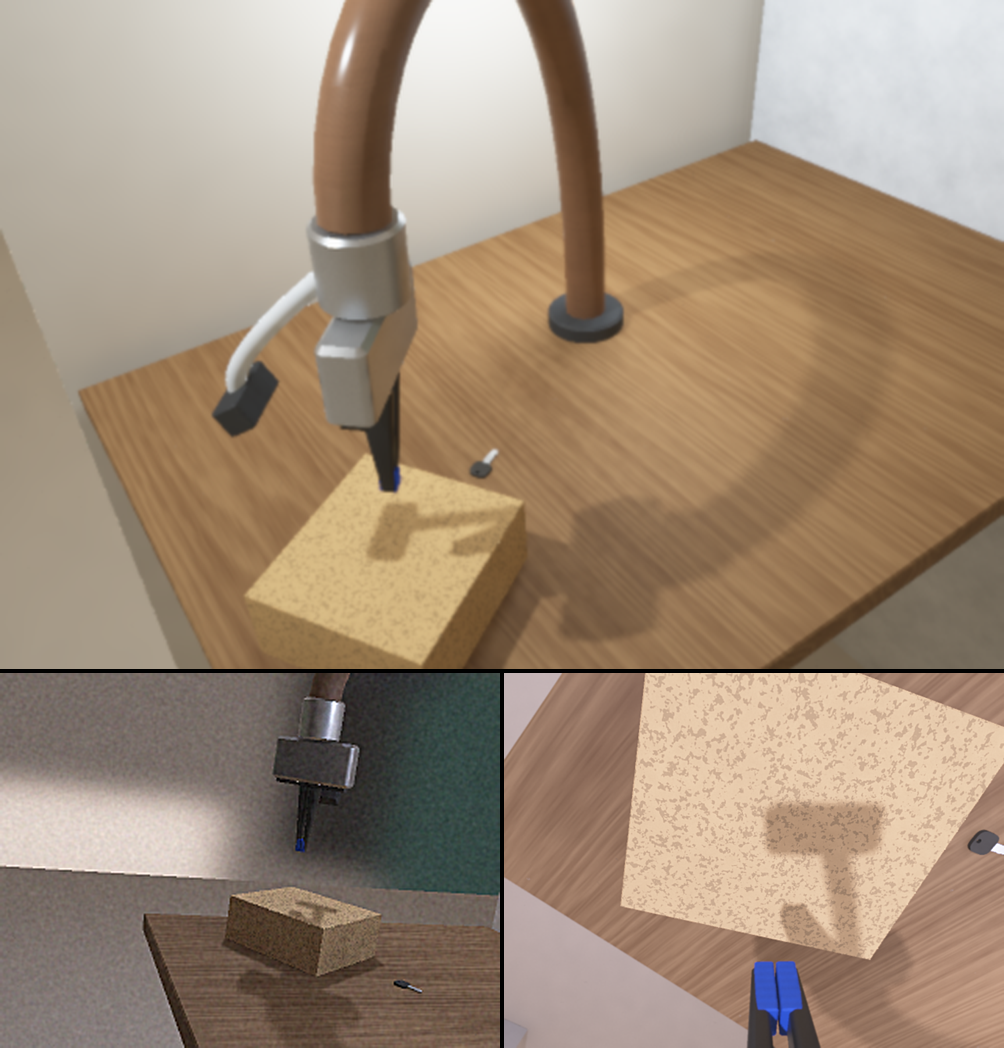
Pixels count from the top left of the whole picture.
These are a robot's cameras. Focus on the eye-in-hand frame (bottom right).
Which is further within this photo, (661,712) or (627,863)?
(627,863)

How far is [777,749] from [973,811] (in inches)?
7.32

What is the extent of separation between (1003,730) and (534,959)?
2.038 meters

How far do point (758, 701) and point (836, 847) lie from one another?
0.283 feet

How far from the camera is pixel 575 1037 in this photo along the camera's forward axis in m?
1.964

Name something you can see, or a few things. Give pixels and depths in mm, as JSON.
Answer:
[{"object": "key", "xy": [985, 843], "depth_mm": 249}, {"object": "box", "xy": [797, 802], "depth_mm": 161}]

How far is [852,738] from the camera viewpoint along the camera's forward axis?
14.6 centimetres

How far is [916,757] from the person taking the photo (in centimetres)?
15.0

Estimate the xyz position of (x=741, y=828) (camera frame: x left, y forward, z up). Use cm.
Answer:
(0.7, 16.8, 1.7)

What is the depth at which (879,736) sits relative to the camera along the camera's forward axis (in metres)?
0.145

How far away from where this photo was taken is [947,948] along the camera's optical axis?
0.312m

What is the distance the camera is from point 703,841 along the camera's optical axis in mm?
171

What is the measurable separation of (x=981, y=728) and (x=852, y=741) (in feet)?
0.198

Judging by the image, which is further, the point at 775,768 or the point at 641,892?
the point at 641,892

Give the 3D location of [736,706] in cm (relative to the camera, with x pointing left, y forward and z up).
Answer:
(0.8, 13.8, 7.0)

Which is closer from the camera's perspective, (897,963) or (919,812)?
(919,812)

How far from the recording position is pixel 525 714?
1.041 m

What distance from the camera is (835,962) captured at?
320 millimetres
